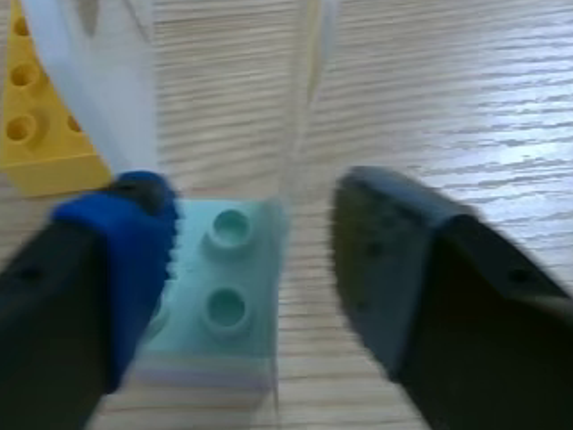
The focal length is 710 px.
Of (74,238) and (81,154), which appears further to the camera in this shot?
(81,154)

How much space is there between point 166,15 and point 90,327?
131 mm

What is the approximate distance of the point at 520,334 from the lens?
3.91 inches

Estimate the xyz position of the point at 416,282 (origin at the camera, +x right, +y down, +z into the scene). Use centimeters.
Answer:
(2.2, 1.1, 12.3)

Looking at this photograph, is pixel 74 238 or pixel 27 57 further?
pixel 27 57

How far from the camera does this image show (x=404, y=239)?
0.405 feet

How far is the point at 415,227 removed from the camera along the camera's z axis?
0.395ft

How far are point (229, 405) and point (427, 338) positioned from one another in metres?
0.064

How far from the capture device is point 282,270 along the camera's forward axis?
0.179 meters

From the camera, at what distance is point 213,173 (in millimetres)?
191

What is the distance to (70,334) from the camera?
10.1cm

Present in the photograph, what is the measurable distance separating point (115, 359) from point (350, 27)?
127mm

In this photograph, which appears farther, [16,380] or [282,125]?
[282,125]

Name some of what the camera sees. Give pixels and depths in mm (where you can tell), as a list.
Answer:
- mint brick (220, 302): 158 mm
- thin clear leaf card (309, 34)
- yellow brick (36, 106): 178 mm

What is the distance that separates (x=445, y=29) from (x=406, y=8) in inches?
0.52

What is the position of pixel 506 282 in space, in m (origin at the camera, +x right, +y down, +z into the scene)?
(0.031, 0.009, 0.105)

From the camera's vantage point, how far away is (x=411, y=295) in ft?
0.407

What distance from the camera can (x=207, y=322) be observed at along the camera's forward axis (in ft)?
0.503
